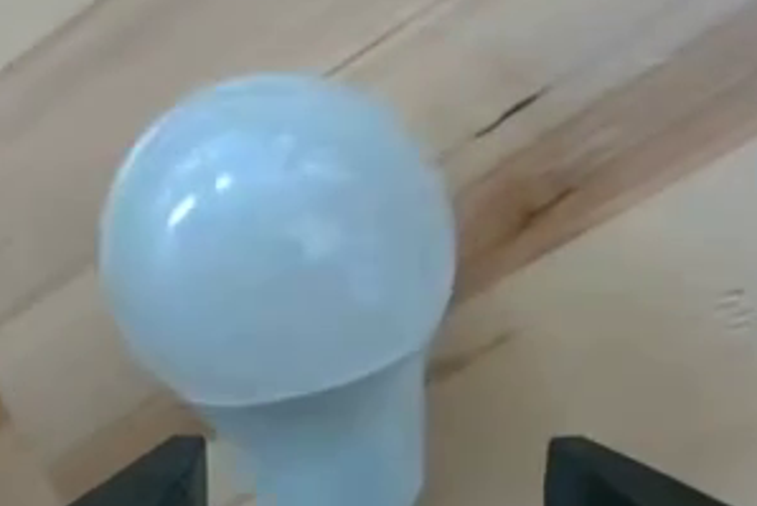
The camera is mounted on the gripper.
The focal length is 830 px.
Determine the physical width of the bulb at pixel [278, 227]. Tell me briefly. About 48 mm across.
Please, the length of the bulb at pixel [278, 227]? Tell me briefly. About 72 mm, I think.
